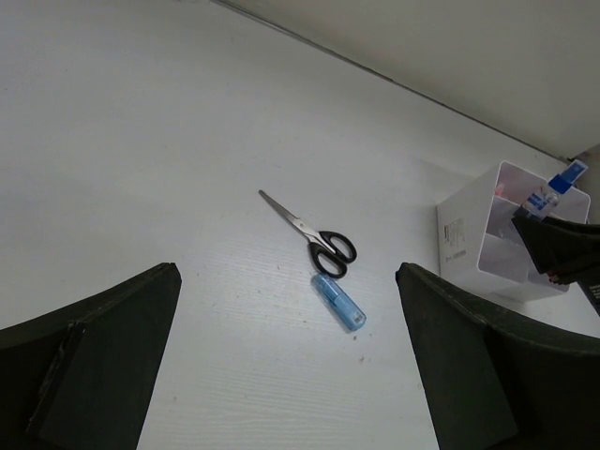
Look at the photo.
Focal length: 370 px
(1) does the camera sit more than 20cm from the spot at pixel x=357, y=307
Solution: Yep.
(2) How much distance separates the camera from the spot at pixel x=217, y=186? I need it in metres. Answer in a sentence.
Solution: The range from the camera to the spot at pixel x=217, y=186 is 0.463m.
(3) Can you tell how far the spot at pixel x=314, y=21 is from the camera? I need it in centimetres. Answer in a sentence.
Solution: The range from the camera to the spot at pixel x=314, y=21 is 63.1cm.
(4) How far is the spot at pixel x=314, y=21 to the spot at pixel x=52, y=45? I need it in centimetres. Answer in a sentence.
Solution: The distance of the spot at pixel x=314, y=21 from the spot at pixel x=52, y=45 is about 40.1cm.
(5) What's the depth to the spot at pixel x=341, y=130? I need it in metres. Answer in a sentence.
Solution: The range from the camera to the spot at pixel x=341, y=130 is 0.592m.
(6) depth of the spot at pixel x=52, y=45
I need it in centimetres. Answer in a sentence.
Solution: The z-distance from the camera to the spot at pixel x=52, y=45 is 44.5cm.
